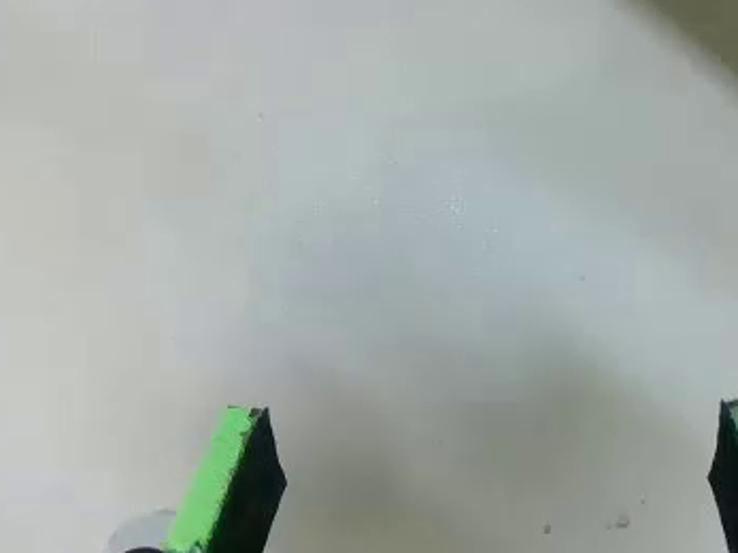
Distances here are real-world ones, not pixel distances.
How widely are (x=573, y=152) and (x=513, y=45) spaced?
0.134 feet

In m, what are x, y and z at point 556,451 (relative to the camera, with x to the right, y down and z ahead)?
(0.060, 0.058, 0.244)

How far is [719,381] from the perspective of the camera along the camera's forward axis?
9.56 inches

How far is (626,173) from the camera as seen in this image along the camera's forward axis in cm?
24.3

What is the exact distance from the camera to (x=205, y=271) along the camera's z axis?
24.6 cm

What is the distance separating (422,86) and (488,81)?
2.2 centimetres

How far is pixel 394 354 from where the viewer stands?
24.5 centimetres

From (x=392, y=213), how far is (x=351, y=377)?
54 mm

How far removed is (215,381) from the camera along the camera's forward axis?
0.809 feet

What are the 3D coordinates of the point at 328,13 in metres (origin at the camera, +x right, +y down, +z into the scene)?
(-0.015, -0.086, 0.245)

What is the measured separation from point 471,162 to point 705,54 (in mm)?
93

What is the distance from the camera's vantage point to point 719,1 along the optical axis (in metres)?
0.242

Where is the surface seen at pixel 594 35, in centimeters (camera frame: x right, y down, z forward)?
(7.5, -8.2, 24.4)

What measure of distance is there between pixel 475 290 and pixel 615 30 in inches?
3.98

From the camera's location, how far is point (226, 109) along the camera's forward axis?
246 millimetres

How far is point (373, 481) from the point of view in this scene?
9.67 inches

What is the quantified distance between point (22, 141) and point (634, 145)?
0.210 m

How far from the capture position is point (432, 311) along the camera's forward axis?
24.5cm
